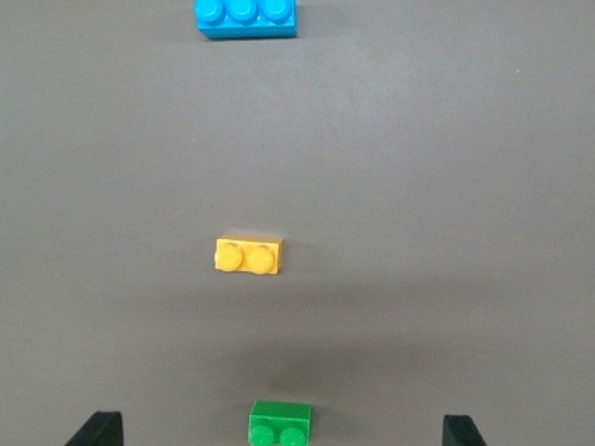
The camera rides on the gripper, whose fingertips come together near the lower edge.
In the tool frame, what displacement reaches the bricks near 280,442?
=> 3.0 centimetres left, 19.5 centimetres down, 37.0 centimetres forward
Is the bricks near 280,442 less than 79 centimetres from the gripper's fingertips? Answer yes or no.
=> yes
